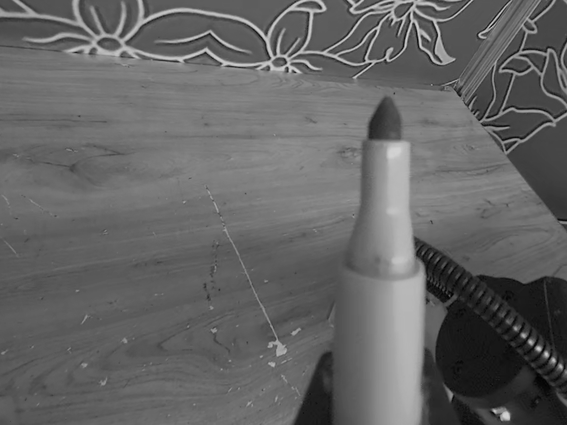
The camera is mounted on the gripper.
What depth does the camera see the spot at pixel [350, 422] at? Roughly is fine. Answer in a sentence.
I'd estimate 7 cm.

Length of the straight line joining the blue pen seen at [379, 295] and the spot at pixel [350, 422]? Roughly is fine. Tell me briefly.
About 2 cm apart.

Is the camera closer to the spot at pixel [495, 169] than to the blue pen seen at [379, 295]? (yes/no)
No

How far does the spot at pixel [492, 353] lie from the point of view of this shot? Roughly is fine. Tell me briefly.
Around 17 cm.

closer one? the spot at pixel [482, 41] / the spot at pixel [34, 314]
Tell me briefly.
The spot at pixel [34, 314], it seems.

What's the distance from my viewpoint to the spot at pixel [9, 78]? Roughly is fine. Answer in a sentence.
That's 46 cm.

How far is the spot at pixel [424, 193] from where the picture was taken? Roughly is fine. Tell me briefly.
Roughly 56 cm.

